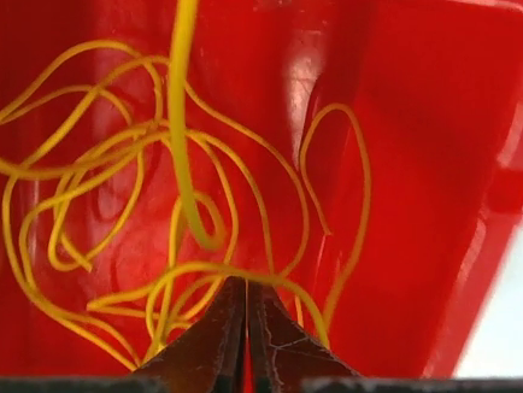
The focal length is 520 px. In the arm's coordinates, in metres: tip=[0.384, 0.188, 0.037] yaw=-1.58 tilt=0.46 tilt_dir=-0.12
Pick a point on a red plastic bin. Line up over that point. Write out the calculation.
Red plastic bin: pixel (382, 46)
Going straight down, the gripper lands at: (241, 248)
Gap right in the image ≈ 0.034 m
Gap up in the image ≈ 0.065 m
Image right, in the arm's axes = (cos(yaw), sin(yaw)) = (cos(-1.58), sin(-1.58)) = (-0.009, -1.000)
Image up, in the arm's axes = (-sin(yaw), cos(yaw)) = (1.000, -0.009)
Move = gap right × image right + gap up × image up = 0.034 × (-0.009, -1.000) + 0.065 × (1.000, -0.009) = (0.065, -0.035) m
Target = tip + move = (0.384, 0.188) + (0.065, -0.035) = (0.449, 0.153) m
Distance to move = √(0.065² + (-0.035)²) = 0.074 m
Lined up before moving (within 0.02 m)? 0.074 ≥ 0.02, so no
